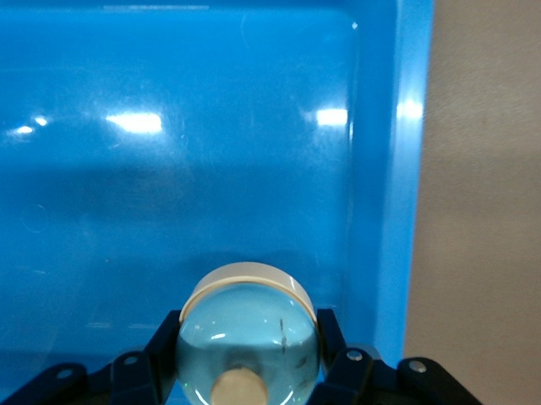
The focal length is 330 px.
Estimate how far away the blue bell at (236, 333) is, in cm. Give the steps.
Physical span ≈ 5.5 cm
Edges: (178, 333), (318, 333)
Apparent span = 318 - 178 = 140 px
Depth = focal length × physical span / apparent span = 330 × 5.5 / 140 = 13.0 cm
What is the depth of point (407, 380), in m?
0.098
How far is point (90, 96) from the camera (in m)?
0.168
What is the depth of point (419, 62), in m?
0.131
